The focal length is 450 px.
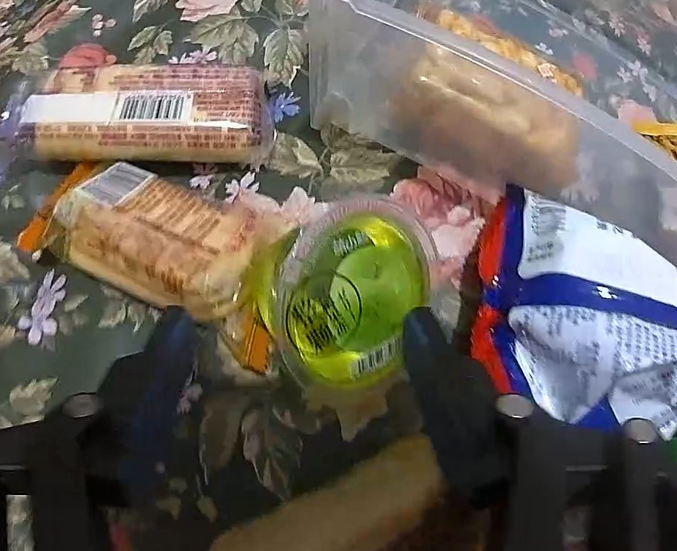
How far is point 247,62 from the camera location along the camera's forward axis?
7.46 inches

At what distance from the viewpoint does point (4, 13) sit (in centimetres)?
24.2

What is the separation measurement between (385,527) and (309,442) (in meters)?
0.055

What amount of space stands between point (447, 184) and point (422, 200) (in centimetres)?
1.4

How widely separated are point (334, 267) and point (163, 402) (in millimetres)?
56

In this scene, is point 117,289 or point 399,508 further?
point 117,289

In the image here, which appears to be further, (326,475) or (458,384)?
(326,475)

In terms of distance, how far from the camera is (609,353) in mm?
106

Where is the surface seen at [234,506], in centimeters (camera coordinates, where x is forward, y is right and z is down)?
(12.7, -3.0, 7.3)

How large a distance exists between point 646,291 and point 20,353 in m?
0.213

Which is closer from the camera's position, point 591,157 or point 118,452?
point 118,452

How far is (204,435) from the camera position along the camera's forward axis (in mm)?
134

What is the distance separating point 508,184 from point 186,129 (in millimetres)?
121

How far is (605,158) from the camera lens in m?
0.115

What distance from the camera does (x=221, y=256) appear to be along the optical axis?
134 mm

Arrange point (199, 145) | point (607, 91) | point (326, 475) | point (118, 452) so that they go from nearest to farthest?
point (118, 452) < point (326, 475) < point (199, 145) < point (607, 91)

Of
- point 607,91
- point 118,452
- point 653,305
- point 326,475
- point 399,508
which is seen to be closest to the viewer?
point 118,452

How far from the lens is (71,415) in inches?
2.65

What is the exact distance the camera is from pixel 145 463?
0.068 metres

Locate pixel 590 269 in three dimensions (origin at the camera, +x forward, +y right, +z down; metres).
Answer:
(0.121, 0.075, 0.001)

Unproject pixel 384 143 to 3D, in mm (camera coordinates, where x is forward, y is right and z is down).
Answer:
(174, 19, -52)

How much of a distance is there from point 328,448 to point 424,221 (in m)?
0.087

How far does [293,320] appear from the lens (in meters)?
0.115
